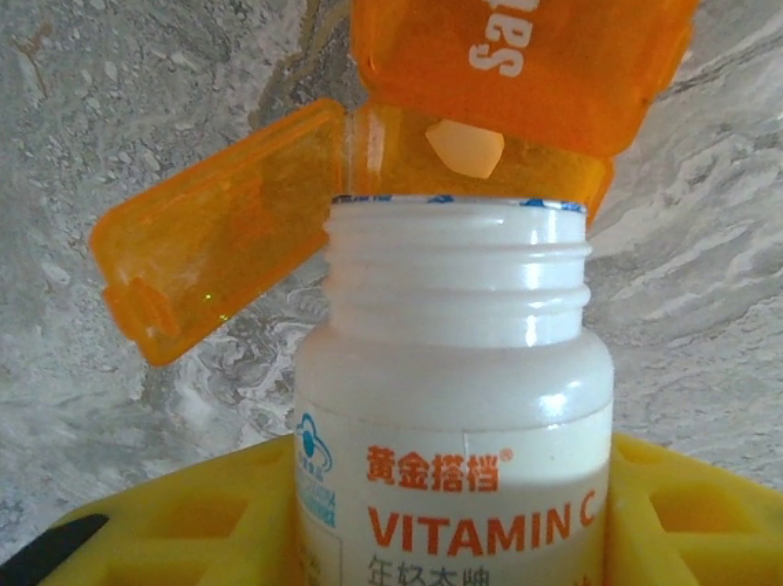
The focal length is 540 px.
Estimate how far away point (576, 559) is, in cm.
6.7
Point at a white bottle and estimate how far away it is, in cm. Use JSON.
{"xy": [455, 384], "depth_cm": 6.1}
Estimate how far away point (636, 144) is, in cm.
9.7
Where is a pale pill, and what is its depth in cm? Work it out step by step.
Position in the image: (464, 148)
Endpoints: (428, 140), (498, 158)
Span in pixels = √((498 − 428)² + (158 − 140)²) = 72 px
Real span ≈ 1.0 cm
Distance = focal length × real span ÷ span in pixels = 540 × 1.0 ÷ 72 = 7.5 cm
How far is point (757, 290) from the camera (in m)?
0.11
